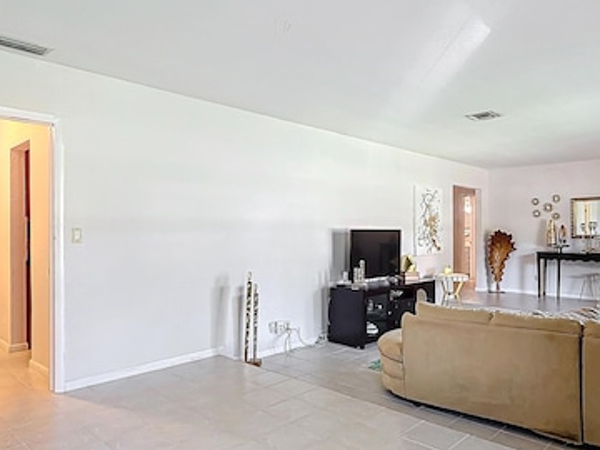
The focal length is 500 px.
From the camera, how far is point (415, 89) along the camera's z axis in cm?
403

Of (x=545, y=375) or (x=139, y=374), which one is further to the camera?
(x=139, y=374)

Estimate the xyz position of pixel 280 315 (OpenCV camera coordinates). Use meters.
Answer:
(-0.20, 0.93, 5.13)

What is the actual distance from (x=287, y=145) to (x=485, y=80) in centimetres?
209

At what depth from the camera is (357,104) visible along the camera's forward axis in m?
4.51

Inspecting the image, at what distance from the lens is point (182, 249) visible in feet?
14.1

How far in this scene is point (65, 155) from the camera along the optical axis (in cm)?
360

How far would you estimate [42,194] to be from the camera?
12.7ft

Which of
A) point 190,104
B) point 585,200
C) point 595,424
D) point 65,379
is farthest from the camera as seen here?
point 585,200

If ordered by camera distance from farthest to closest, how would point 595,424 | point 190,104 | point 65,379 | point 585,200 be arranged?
point 585,200, point 190,104, point 65,379, point 595,424

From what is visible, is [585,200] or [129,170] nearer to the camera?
[129,170]

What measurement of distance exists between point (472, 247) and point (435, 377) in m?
6.42

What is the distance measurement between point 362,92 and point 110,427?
306 centimetres

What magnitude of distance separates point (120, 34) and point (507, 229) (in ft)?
26.1

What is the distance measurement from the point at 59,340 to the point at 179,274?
3.54 ft

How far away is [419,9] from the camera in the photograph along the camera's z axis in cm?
263

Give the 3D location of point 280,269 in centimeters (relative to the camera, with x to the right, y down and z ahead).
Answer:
(-21, 45, 516)

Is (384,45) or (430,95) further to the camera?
(430,95)

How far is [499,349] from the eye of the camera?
3079 mm

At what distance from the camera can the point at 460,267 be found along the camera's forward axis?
934 cm

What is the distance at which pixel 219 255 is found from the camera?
460cm

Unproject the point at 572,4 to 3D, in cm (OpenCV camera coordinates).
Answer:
(138, -112, 258)

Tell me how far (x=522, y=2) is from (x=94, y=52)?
2593 mm
